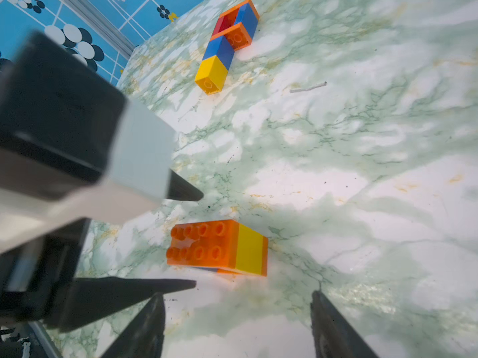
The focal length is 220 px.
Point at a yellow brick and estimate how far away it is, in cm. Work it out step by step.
Location: (213, 71)
Opposite edges: (198, 70), (224, 80)
Size in pixels = √((224 − 198)² + (80 − 70)²) = 28 px
Actual size ≈ 4.2 cm
Distance = focal length × actual size / size in pixels = 220 × 4.2 / 28 = 33.0 cm
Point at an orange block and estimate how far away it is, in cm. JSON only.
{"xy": [222, 245], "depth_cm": 15.9}
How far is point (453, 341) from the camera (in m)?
0.122
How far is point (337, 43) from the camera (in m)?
0.254
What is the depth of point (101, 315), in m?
0.113
